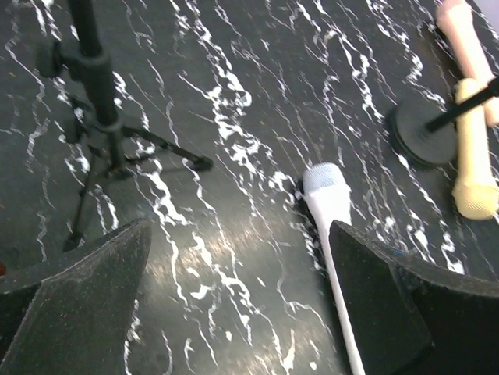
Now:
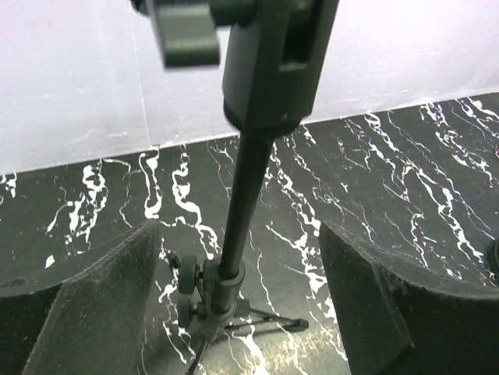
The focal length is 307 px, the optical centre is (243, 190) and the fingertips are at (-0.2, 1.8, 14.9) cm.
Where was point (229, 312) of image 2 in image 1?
[117, 124]
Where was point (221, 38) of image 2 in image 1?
out of view
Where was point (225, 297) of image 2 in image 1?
[97, 89]
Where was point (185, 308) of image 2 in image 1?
[70, 121]
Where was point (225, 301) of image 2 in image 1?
[101, 98]
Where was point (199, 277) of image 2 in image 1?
[61, 62]
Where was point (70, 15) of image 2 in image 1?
out of view
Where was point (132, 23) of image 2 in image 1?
out of view
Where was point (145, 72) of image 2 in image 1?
out of view
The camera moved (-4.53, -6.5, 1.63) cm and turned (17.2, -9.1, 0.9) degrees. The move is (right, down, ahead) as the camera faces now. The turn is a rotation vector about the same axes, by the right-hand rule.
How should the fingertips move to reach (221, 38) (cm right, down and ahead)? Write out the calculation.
Same point in image 1: out of view, so can't triangulate
Estimated depth ≈ 34.1 cm
Right of the camera = (x − centre x) × depth ÷ focal length = (221 − 243) × 34.1 ÷ 307 = -2.4 cm
Down from the camera = (y − centre y) × depth ÷ focal length = (38 − 190) × 34.1 ÷ 307 = -16.9 cm
Offset = (right, down, depth) − fingertips = (-2.4, -16.9, 34.1) − (-0.2, 1.8, 14.9) = (-2.2, -18.7, 19.2) cm
Between the fingers? no
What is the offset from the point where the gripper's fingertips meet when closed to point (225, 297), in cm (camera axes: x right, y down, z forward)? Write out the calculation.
Same point in image 1: (97, 89)
Lens distortion: small
With the camera's turn undone = (97, 89) rotated by (-17.2, 9.1, -0.9) degrees = (158, 189)
Shift in y = 189 − 297 = -108 px
Pixels from centre = 189 − 190 = -1 px
Depth = (focal length × move down − pixels from centre × move ahead) ÷ shift = (307 × (-6.5) − (-1) × 1.63) ÷ (-108) = (-1995.5 − (-1.63)) ÷ (-108) = -1993.87 ÷ (-108) = 18.5 cm
Right of the camera = (x − centre x) × depth ÷ focal length = (225 − 243) × 18.5 ÷ 307 = -1.1 cm
Down from the camera = (y − centre y) × depth ÷ focal length = (297 − 190) × 18.5 ÷ 307 = 6.4 cm
Offset = (right, down, depth) − fingertips = (-1.1, 6.4, 18.5) − (-0.2, 1.8, 14.9) = (-0.9, 4.6, 3.6) cm
Between the fingers? no
